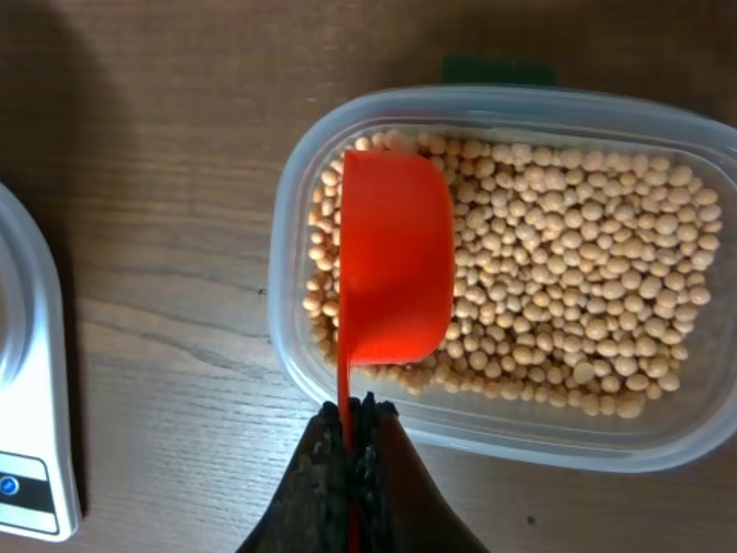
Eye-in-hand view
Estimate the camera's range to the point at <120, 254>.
25.5 cm, roughly.
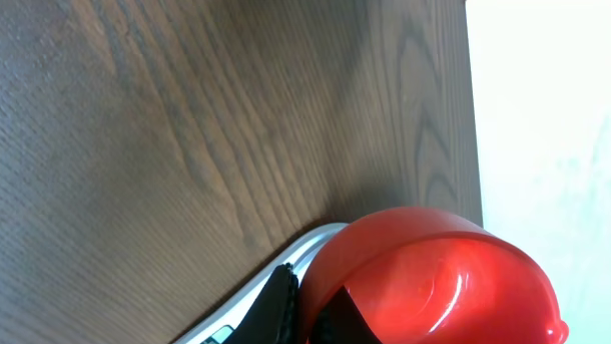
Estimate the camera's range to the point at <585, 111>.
34.0 cm, roughly.
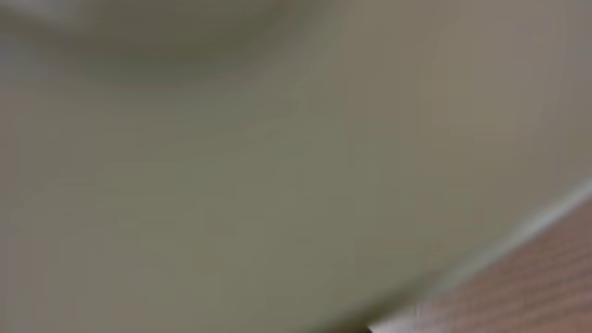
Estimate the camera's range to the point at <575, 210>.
14.2 cm, roughly.
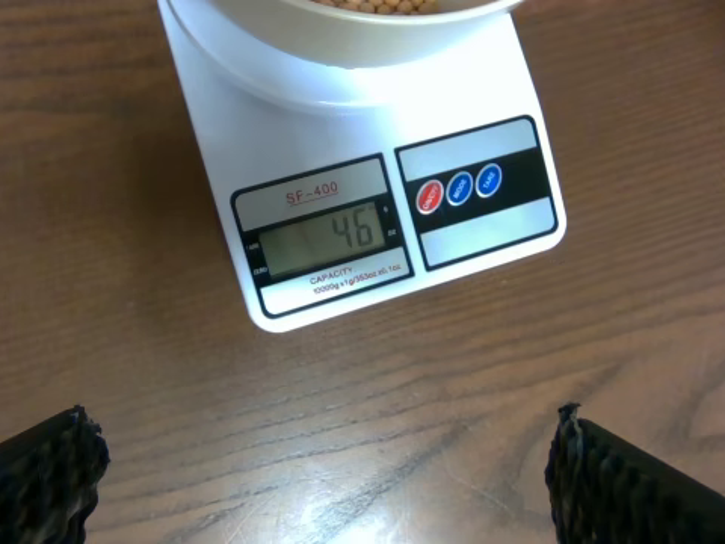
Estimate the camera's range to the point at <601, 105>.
25.8 cm, roughly.
